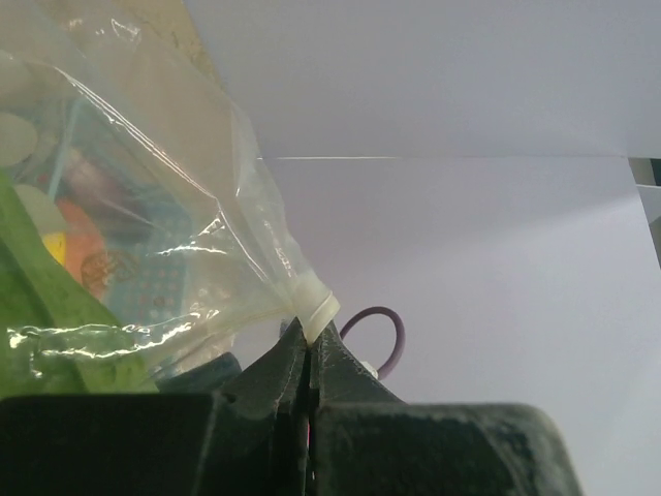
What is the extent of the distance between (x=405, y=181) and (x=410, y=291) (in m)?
0.28

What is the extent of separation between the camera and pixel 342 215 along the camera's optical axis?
961 millimetres

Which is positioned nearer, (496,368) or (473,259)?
(496,368)

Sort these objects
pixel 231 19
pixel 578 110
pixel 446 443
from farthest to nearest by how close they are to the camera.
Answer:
pixel 578 110, pixel 231 19, pixel 446 443

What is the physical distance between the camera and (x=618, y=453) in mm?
731

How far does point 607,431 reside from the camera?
0.74 meters

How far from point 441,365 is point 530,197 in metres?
0.44

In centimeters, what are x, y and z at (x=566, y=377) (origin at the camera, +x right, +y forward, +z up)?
(45.5, 78.3, -24.8)

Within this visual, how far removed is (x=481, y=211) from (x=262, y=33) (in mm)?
598

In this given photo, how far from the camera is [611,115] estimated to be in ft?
2.73

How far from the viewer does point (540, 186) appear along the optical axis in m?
0.93

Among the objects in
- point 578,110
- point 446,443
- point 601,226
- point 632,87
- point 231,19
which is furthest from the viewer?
point 601,226

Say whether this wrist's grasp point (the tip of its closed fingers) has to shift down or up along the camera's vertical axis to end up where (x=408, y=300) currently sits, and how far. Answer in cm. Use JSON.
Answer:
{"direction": "down", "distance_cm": 8.1}

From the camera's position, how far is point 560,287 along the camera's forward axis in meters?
0.84

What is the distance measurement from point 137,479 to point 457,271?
35.73 inches

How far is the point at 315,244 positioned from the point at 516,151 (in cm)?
53.4

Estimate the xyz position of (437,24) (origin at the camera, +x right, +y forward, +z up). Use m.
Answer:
(0.162, 0.633, 0.361)

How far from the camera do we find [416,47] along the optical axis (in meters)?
0.68

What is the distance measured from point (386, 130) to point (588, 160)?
19.04 inches

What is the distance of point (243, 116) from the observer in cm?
86.7

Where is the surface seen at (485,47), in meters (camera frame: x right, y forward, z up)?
(0.253, 0.671, 0.344)

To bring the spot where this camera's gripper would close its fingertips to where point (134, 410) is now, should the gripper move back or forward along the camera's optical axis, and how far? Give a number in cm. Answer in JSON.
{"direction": "back", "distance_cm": 11.6}

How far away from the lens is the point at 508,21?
0.62 meters

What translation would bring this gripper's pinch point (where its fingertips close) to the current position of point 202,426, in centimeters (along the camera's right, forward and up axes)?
(-0.2, -11.6, 1.1)

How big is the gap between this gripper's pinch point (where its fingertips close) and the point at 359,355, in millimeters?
731

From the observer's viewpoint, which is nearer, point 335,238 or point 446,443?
point 446,443

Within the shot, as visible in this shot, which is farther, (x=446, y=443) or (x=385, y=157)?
(x=385, y=157)
